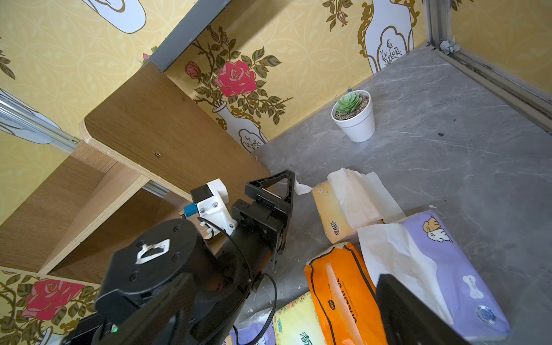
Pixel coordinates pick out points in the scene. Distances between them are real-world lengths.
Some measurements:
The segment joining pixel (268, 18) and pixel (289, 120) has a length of 291 millimeters.
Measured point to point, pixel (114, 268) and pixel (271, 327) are 277 millimeters apart.
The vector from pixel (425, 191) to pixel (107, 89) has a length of 893 millimeters.
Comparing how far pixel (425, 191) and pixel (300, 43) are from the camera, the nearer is pixel (425, 191).
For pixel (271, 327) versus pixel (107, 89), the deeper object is pixel (107, 89).
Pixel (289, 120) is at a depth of 717 millimeters.
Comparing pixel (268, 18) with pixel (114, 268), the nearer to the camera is pixel (114, 268).
